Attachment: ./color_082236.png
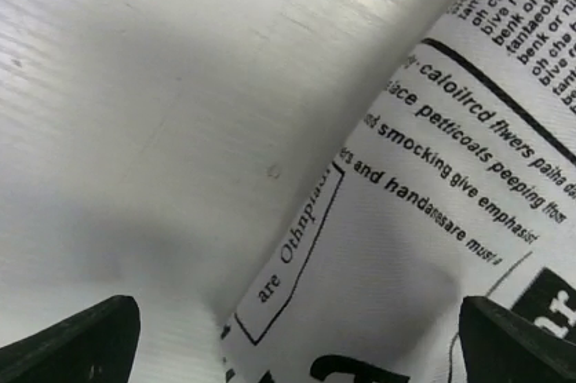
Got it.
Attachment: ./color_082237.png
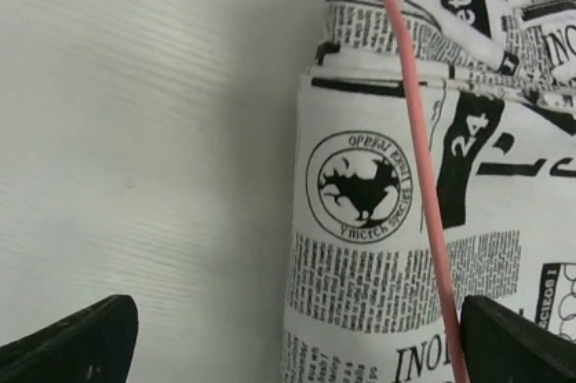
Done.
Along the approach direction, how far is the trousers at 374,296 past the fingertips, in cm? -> 4.8 centimetres.
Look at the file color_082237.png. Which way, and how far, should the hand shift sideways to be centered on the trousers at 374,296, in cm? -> 3.0 centimetres to the right.
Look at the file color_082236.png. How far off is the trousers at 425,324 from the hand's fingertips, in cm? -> 3.7 centimetres.
